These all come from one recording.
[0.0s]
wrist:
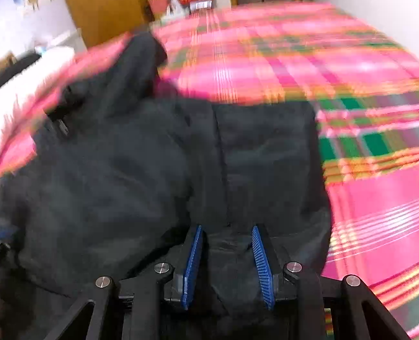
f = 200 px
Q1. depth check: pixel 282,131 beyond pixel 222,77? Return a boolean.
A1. false

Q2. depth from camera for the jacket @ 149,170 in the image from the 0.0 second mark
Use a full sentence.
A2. Measured from the camera, the jacket @ 149,170 in the image from the 0.0 second mark is 6.3 in away.

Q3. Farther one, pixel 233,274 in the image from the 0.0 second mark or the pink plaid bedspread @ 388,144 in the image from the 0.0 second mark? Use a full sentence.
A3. When pixel 233,274 in the image from the 0.0 second mark and the pink plaid bedspread @ 388,144 in the image from the 0.0 second mark are compared by camera distance, the farther is the pink plaid bedspread @ 388,144 in the image from the 0.0 second mark.

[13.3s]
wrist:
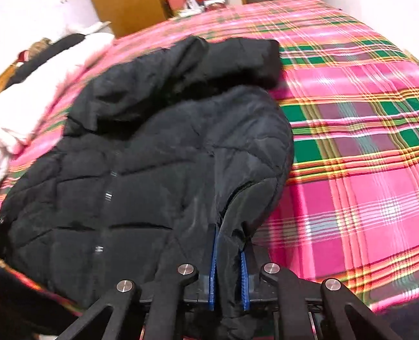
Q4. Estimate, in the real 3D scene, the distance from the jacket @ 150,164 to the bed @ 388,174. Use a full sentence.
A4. The bed @ 388,174 lies at a distance from the jacket @ 150,164 of about 12.7 in.

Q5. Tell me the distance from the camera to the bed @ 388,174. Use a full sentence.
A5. Looking through the camera, the bed @ 388,174 is about 7.1 in away.

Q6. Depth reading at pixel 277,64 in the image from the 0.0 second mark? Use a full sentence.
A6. Pixel 277,64 in the image from the 0.0 second mark has a depth from the camera of 12.0 in.

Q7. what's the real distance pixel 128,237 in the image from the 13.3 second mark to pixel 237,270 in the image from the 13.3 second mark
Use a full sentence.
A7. Pixel 128,237 in the image from the 13.3 second mark and pixel 237,270 in the image from the 13.3 second mark sit about 6.2 in from each other.

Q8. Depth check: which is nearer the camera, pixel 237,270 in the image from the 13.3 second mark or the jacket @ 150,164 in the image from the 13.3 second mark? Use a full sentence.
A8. Of pixel 237,270 in the image from the 13.3 second mark and the jacket @ 150,164 in the image from the 13.3 second mark, the shallower in depth is pixel 237,270 in the image from the 13.3 second mark.

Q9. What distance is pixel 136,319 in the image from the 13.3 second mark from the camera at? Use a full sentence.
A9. The distance from the camera to pixel 136,319 in the image from the 13.3 second mark is 2.3 in.

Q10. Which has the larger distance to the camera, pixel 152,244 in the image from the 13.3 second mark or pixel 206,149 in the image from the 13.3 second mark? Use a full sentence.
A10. Between pixel 152,244 in the image from the 13.3 second mark and pixel 206,149 in the image from the 13.3 second mark, the one lying at greater depth is pixel 206,149 in the image from the 13.3 second mark.

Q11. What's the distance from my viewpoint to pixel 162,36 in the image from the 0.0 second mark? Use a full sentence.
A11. The distance from the camera to pixel 162,36 in the image from the 0.0 second mark is 23.0 in.

